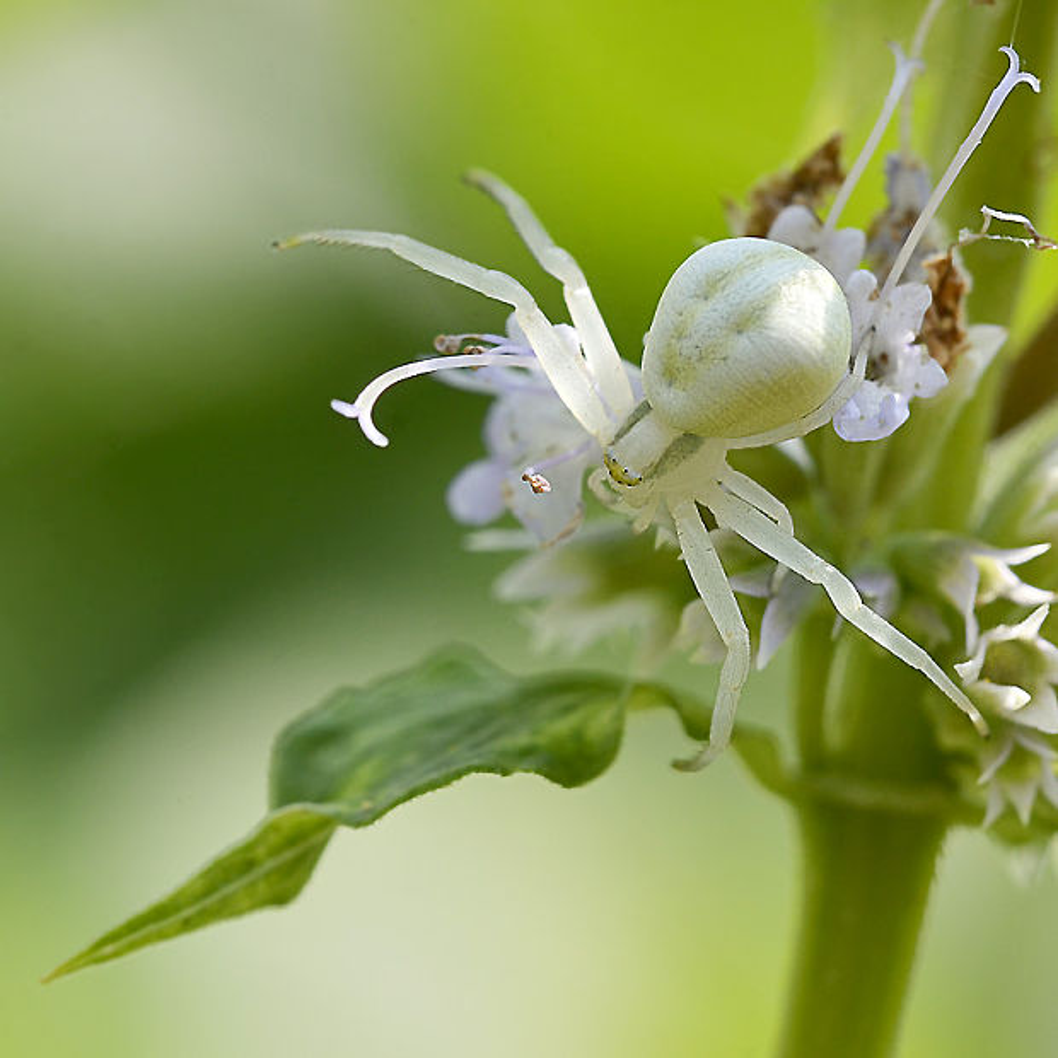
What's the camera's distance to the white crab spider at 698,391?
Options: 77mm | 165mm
77mm

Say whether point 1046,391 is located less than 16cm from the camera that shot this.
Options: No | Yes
Yes

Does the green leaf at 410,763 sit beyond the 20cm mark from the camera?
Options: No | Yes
No

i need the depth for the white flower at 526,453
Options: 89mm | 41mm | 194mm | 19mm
89mm

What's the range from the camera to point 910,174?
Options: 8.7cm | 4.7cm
8.7cm

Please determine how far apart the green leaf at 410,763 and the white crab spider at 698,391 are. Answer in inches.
0.7in

